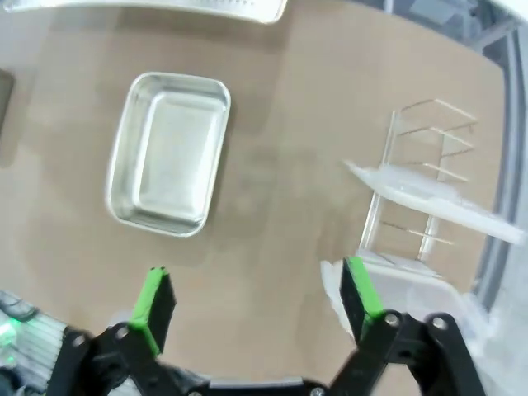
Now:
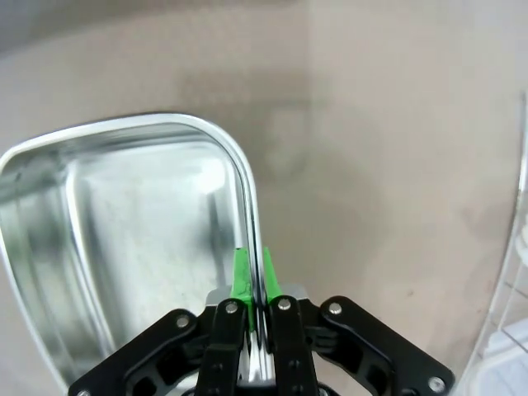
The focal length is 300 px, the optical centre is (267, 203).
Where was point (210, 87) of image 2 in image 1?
[239, 89]
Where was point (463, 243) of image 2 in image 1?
[341, 182]
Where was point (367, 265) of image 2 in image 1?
[286, 175]
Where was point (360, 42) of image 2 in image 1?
[303, 83]
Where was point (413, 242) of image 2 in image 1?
[311, 171]
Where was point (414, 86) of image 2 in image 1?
[324, 104]
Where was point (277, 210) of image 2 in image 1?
[252, 141]
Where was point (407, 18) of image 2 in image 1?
[329, 76]
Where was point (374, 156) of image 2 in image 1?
[298, 129]
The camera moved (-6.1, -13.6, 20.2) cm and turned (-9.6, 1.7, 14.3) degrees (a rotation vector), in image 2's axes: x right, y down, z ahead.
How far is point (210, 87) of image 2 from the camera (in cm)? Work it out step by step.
Same point in image 1: (239, 89)
Lens distortion: too large to triangulate
Depth ≈ 14.5 cm
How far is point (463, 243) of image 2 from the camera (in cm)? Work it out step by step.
Same point in image 1: (341, 182)
Lens distortion: too large to triangulate
Depth ≈ 16.6 cm
